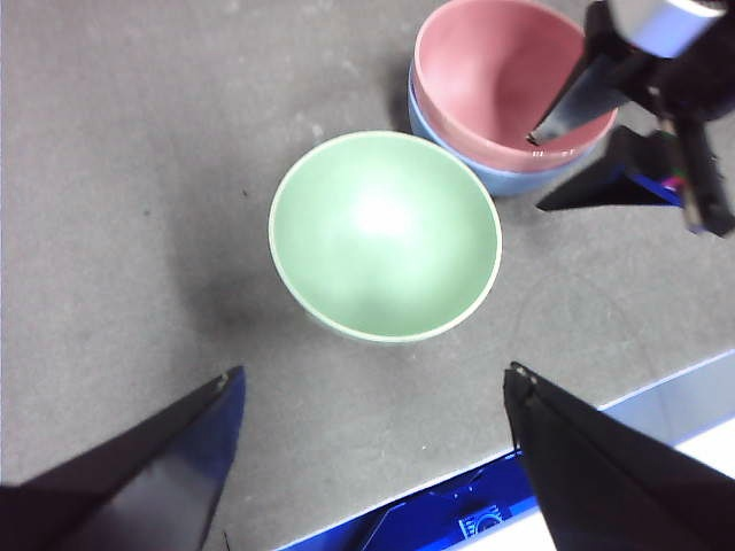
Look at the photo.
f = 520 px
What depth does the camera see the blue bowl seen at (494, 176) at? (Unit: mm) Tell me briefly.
That's 362 millimeters.
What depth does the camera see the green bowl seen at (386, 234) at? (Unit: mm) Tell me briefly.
That's 397 millimeters.
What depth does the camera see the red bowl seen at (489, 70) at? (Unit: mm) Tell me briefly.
That's 436 millimeters.
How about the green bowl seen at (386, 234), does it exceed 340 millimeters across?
no
